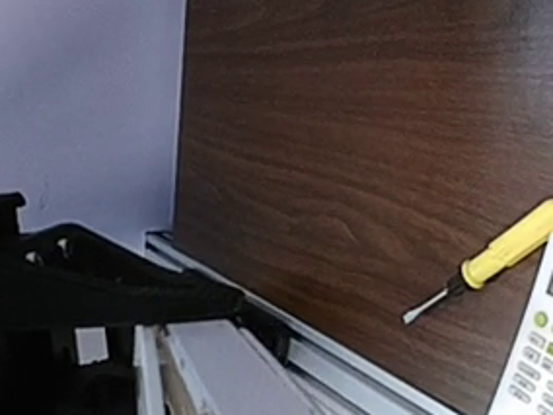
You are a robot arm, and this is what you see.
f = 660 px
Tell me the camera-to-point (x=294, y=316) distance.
roughly 0.584 m
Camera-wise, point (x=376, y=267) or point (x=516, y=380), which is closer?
point (x=516, y=380)
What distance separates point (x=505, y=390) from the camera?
roughly 0.377 m
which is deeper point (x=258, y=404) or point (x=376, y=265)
point (x=376, y=265)
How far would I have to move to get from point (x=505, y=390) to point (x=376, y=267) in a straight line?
roughly 0.151 m
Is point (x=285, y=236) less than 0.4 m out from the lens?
no
